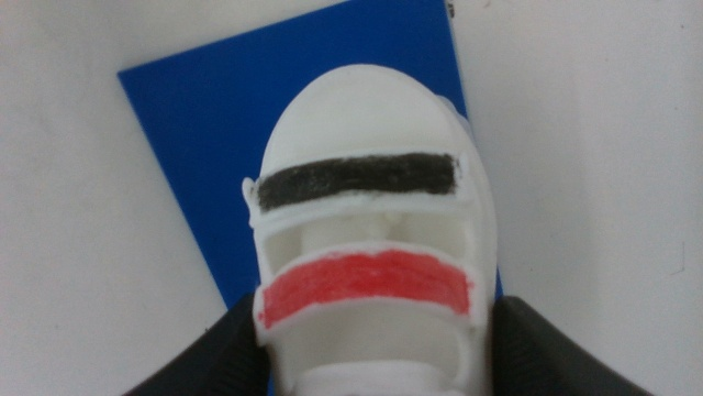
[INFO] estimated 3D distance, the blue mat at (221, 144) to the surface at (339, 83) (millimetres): 58
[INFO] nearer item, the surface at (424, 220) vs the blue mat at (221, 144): surface at (424, 220)
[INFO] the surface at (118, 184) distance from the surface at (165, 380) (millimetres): 97
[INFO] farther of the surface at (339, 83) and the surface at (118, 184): surface at (118, 184)
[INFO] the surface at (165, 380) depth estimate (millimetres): 79
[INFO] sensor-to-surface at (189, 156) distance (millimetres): 159
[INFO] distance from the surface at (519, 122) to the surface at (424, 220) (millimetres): 95
